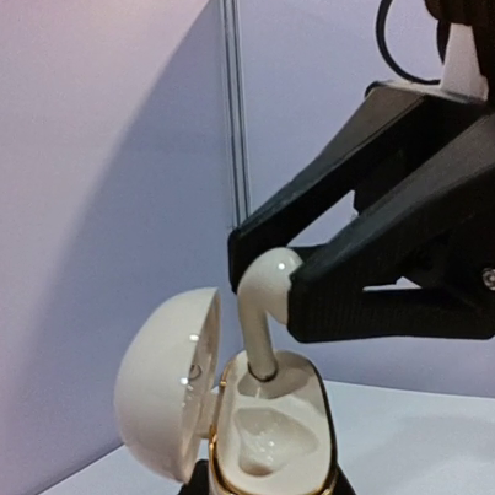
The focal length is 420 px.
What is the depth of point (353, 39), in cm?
74.8
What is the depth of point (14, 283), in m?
0.471
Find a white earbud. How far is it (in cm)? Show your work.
Position in the image: (265, 310)
Edges: (249, 359), (276, 248)
Span in pixels = √((276 - 249)² + (359 - 248)²) = 114 px
True span ≈ 2.4 cm
Depth = focal length × true span / span in pixels = 420 × 2.4 / 114 = 8.8 cm
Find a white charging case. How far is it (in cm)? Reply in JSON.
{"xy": [270, 478], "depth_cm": 6.1}
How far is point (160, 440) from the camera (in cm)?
6.8
